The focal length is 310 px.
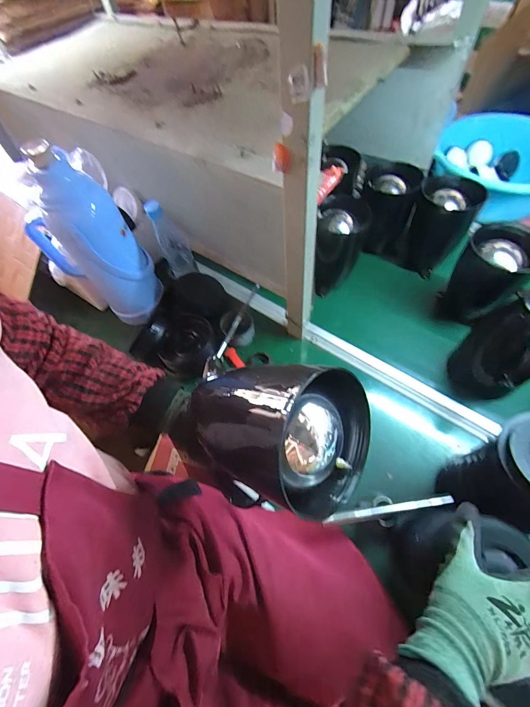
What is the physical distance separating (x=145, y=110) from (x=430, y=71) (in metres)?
0.500

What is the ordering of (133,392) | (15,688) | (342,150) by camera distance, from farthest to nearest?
(342,150)
(133,392)
(15,688)

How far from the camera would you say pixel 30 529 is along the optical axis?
0.183 meters

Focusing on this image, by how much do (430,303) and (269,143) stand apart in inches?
18.39

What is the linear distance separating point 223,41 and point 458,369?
0.767m

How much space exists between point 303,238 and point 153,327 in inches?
14.57

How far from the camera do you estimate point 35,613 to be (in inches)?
6.90

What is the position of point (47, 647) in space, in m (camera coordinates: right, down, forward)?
(-0.124, 0.168, 0.176)

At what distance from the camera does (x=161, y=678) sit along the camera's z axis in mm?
335

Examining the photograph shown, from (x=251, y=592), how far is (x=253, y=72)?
33.27 inches

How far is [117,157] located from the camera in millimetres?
632

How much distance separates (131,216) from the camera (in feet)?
2.443

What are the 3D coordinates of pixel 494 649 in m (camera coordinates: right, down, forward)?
(0.188, 0.241, 0.252)

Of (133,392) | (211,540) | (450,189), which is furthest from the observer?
(450,189)

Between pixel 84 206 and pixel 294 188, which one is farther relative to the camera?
pixel 84 206

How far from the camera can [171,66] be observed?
0.609 metres

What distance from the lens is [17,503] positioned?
0.602 feet

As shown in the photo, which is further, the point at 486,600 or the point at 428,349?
the point at 428,349

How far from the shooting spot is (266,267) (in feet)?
2.146

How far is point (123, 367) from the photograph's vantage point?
40.3cm

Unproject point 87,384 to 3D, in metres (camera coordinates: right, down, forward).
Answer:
(-0.218, 0.038, 0.379)

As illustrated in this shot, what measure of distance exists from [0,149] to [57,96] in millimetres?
807

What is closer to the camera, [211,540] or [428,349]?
[211,540]
